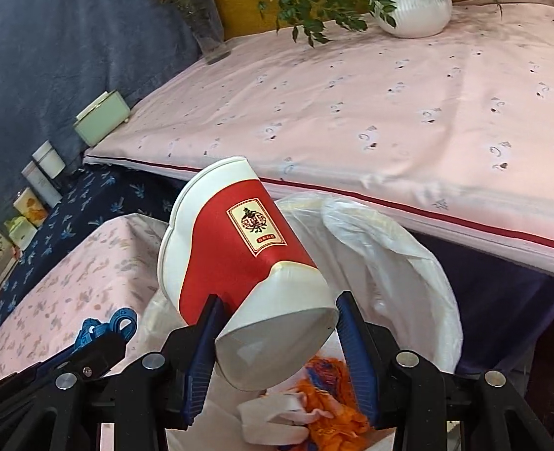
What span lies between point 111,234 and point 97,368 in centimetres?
38.2

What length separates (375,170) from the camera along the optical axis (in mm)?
238

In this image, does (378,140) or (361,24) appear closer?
(378,140)

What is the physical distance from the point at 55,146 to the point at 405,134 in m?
1.13

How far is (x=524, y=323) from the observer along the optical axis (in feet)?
1.25

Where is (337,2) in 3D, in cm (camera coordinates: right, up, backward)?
(10.8, 40.3, -43.9)

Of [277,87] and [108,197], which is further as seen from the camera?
[108,197]

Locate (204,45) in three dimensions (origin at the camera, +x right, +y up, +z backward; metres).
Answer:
(-0.263, 0.647, -0.943)

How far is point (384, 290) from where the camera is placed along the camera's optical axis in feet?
0.82

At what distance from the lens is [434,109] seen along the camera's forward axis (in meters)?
0.27

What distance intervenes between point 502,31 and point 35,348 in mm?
938

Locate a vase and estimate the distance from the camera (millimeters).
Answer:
(205, 23), 903 millimeters

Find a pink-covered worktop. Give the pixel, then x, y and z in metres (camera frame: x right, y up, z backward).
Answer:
(427, 117), at (0.149, 0.107, -0.264)

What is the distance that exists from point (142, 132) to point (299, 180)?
50.3 cm

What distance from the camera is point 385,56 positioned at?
0.41 m

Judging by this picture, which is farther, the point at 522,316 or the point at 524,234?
the point at 522,316

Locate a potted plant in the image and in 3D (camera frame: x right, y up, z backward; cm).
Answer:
[415, 1], at (22.9, 37.5, -37.1)

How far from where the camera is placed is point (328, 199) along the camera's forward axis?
0.26 m

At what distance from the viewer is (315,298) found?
0.363ft

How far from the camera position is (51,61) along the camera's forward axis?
734 mm
